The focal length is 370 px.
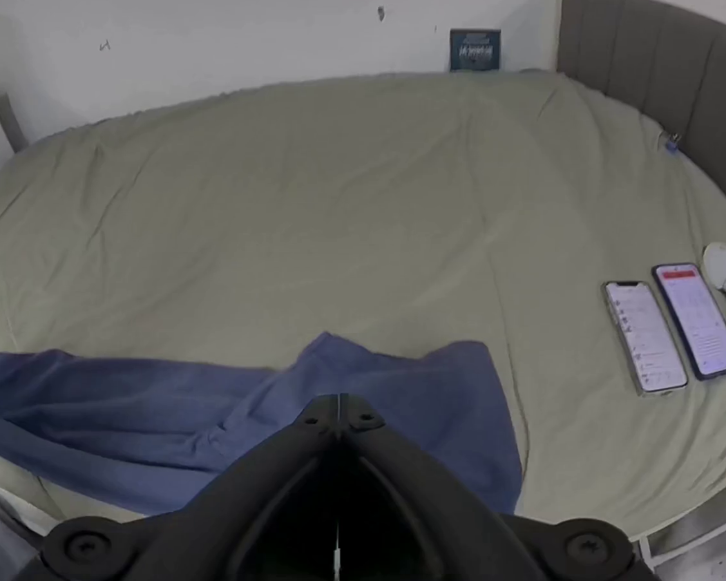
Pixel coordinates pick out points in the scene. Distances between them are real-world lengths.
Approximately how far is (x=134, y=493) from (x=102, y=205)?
542mm

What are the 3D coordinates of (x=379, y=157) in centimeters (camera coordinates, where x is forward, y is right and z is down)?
(58.0, 2.9, -22.0)

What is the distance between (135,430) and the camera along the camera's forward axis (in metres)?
0.290

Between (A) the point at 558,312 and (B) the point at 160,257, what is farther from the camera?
(B) the point at 160,257

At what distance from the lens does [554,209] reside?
46.0cm

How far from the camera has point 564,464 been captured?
259 mm

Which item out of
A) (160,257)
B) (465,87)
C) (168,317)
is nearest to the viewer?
(168,317)

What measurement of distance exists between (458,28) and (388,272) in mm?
1005

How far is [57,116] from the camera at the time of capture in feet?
3.369

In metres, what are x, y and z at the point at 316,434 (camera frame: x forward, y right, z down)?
(0.089, -0.011, 0.037)

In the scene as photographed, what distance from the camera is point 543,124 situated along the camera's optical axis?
2.057 ft

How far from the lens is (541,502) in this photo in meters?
0.243

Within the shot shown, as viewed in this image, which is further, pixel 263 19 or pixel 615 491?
pixel 263 19

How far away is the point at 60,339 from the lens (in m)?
0.360

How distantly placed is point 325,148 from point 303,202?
0.169 metres

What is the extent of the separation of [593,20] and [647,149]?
1.574 ft

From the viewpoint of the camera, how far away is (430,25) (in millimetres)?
934

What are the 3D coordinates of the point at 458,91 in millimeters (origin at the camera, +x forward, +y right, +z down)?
(786, 244, -480)

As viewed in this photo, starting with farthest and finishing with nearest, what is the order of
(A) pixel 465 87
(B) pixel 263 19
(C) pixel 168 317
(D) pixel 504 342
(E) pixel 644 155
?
(B) pixel 263 19 → (A) pixel 465 87 → (E) pixel 644 155 → (C) pixel 168 317 → (D) pixel 504 342

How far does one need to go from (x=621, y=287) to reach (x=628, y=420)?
16.6cm

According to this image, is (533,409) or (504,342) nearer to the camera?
(533,409)

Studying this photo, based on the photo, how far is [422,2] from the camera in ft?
2.879

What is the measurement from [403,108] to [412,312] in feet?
1.790
